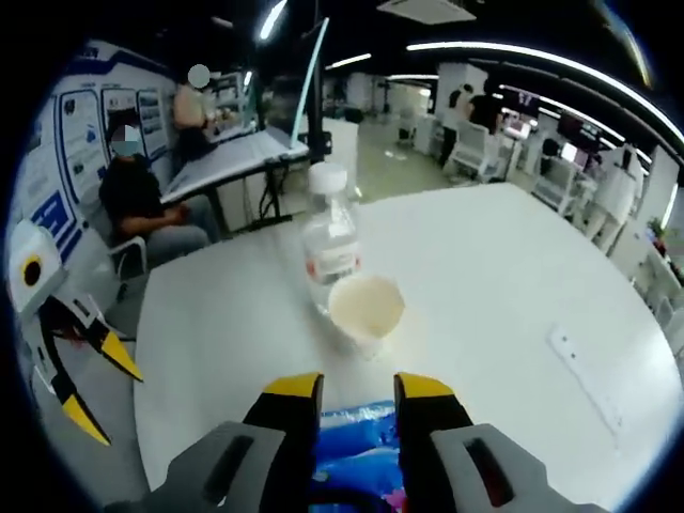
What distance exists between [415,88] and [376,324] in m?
4.671

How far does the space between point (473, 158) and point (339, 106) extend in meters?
3.040

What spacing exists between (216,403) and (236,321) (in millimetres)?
114

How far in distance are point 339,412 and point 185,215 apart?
1.364 metres

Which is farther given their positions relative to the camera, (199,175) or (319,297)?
(199,175)

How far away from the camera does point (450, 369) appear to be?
0.220 metres

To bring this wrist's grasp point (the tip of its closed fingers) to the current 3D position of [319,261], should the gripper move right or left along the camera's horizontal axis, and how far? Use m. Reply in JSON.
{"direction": "left", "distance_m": 0.042}

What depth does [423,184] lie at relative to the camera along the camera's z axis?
2493 mm

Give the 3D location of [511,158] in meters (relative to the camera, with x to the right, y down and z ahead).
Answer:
(2.276, -1.544, 2.385)

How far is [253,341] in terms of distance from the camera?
24.3 cm

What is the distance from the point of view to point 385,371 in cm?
22.2

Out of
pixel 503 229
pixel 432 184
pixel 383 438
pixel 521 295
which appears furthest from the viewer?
pixel 432 184

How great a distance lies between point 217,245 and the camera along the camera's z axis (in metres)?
0.383

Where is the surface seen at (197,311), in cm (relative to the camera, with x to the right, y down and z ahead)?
(-22.7, 6.6, 26.8)

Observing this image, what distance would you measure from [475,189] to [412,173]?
7.741 feet

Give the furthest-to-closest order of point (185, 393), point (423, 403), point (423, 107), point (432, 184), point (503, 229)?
1. point (423, 107)
2. point (432, 184)
3. point (503, 229)
4. point (185, 393)
5. point (423, 403)

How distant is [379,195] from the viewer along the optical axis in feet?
7.160

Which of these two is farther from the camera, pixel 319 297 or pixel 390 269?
pixel 390 269

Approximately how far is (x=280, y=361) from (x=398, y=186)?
2444 mm

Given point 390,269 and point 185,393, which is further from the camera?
point 390,269

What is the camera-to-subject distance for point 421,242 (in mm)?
392

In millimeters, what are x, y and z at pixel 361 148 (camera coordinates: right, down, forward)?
(152, -2015, 3483)

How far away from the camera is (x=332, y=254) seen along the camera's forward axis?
20.4 centimetres

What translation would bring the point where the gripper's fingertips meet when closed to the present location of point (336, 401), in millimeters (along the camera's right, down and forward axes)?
(-28, 80, 69)

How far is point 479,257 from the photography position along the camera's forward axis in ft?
1.200

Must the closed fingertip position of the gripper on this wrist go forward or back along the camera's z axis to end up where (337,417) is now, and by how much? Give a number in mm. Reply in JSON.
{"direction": "forward", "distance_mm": 37}

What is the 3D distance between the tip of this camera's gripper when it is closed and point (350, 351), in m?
0.121
